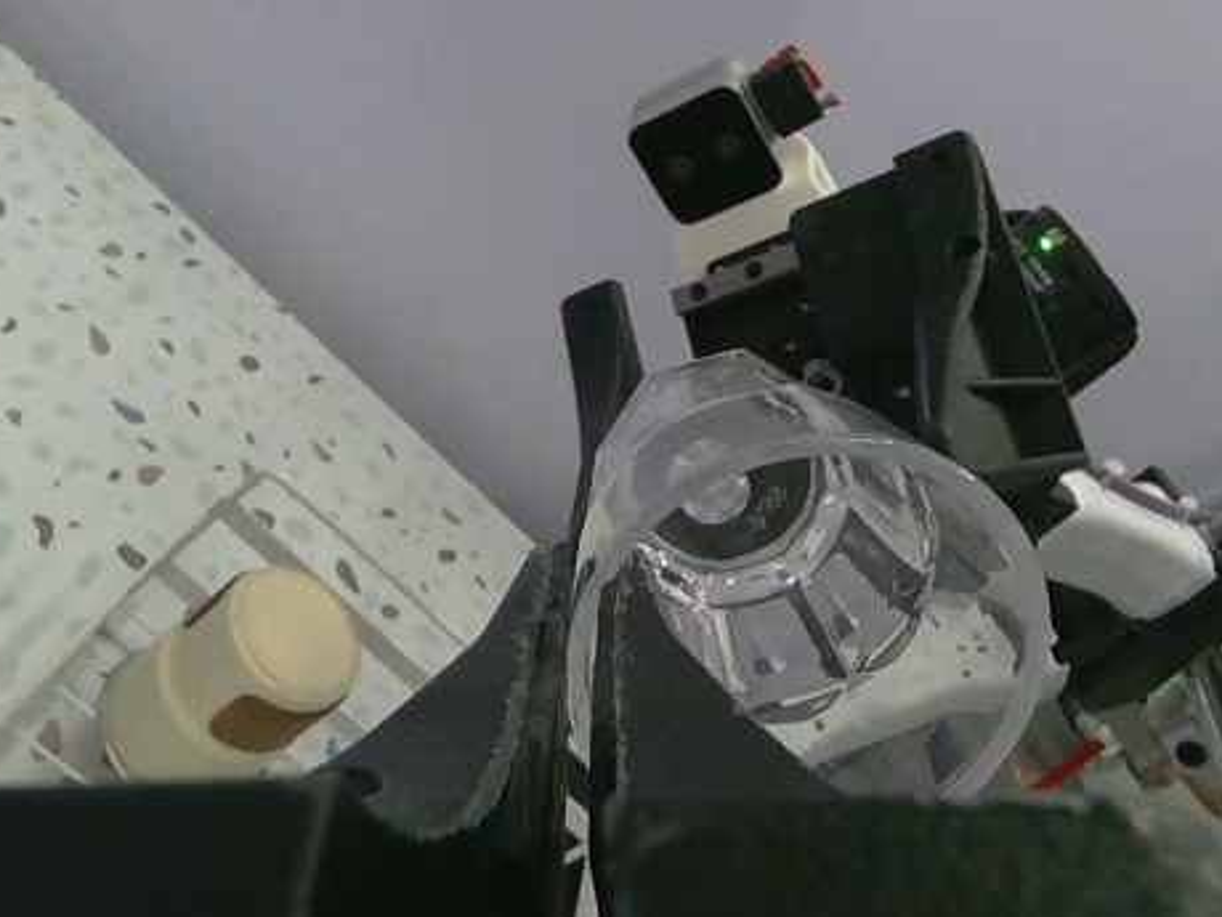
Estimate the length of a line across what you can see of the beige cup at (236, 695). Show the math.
Physical size ≈ 6.4 cm
Endpoints: (184, 623), (277, 752)
Size in the image = √((277 - 184)² + (752 - 623)²) = 159 px
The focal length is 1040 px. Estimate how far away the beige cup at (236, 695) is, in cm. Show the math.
Depth = focal length × physical size / size in the image = 1040 × 6.4 / 159 = 41.9 cm
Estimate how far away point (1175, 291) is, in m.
0.773
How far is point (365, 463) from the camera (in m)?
0.755
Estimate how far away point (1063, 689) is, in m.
0.618
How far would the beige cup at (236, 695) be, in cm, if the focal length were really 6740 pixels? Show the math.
Depth = focal length × physical size / size in the image = 6740 × 6.4 / 159 = 271.3 cm
